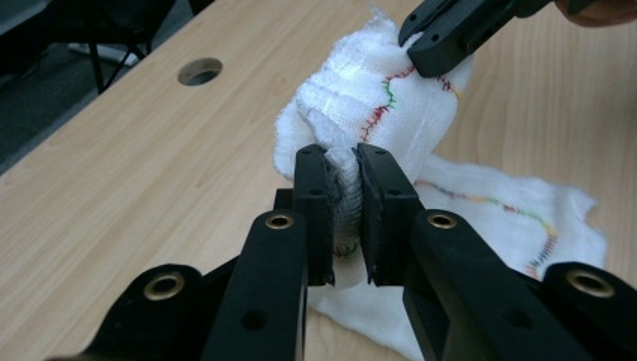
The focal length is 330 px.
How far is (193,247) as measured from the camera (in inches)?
8.91

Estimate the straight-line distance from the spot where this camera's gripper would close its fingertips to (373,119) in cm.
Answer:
2.9

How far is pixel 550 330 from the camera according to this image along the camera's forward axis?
0.044 m

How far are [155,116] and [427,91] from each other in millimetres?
268

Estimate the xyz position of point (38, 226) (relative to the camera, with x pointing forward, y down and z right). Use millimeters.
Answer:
(252, 35, -219)

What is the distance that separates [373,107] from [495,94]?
8.18 inches

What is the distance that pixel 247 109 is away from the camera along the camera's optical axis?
1.004 ft

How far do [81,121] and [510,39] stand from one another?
43.7cm

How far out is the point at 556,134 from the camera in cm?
24.8

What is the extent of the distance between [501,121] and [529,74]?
0.069 meters

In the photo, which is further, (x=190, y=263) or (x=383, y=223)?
(x=190, y=263)

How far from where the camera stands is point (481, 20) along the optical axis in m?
0.131

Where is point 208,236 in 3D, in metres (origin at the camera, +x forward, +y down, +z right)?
(0.230, 0.039, -0.078)

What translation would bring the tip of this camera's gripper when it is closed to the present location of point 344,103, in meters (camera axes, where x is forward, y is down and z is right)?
(0.011, -0.024, 0.005)

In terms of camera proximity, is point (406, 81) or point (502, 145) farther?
point (502, 145)

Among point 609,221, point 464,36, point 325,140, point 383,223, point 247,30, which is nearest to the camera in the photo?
point 383,223

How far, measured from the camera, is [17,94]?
5.147 ft

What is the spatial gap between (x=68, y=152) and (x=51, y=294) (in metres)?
0.140

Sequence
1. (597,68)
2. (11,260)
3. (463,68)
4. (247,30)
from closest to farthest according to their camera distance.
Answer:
(463,68) → (11,260) → (597,68) → (247,30)

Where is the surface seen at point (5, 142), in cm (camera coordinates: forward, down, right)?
(136.8, -16.3, -132.3)

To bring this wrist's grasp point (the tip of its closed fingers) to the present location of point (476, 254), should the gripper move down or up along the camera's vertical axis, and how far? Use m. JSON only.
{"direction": "down", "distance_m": 0.018}

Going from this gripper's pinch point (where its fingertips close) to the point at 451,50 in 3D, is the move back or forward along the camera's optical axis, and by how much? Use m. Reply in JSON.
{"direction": "forward", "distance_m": 0.028}

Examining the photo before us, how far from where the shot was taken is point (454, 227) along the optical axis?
0.067 m

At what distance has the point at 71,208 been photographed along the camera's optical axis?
0.259 meters

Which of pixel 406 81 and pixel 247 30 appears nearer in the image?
pixel 406 81

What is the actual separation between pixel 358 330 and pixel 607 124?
24.6 cm

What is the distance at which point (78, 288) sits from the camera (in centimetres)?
21.8
